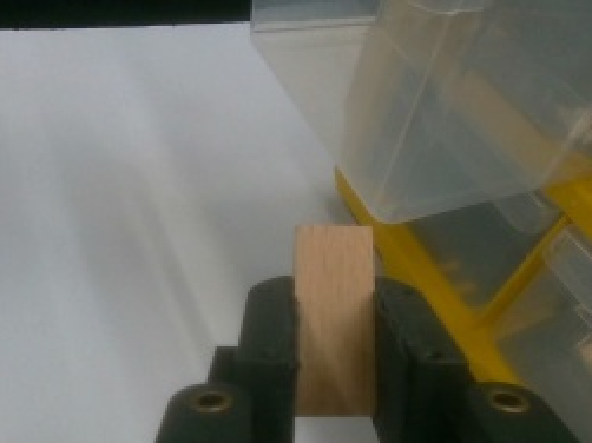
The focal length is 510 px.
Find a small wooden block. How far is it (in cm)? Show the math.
Position in the image: (336, 260)
Opposite edges: (334, 227), (334, 413)
Span in the image = 413 - 227 = 186 px
Real span ≈ 3.3 cm
Depth = focal length · real span / span in the image = 510 · 3.3 / 186 = 9.0 cm
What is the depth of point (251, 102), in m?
0.395
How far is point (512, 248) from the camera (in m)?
0.237
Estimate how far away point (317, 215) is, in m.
0.332
